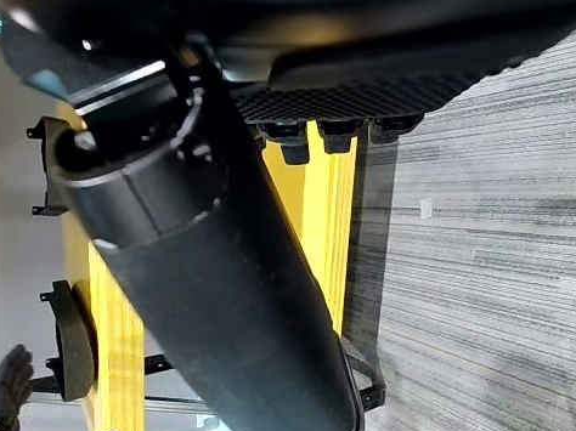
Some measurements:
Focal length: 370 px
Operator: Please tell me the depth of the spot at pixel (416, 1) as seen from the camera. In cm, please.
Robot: I'd say 5.0 cm.
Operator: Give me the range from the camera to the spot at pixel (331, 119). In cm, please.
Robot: 8.6 cm or so.
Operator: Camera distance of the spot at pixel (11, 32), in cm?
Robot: 5.3 cm.
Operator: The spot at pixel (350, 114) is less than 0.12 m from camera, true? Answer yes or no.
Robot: yes
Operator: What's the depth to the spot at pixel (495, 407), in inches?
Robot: Approximately 24.8 in.
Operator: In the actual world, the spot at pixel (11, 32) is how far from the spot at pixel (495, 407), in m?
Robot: They're about 0.806 m apart.
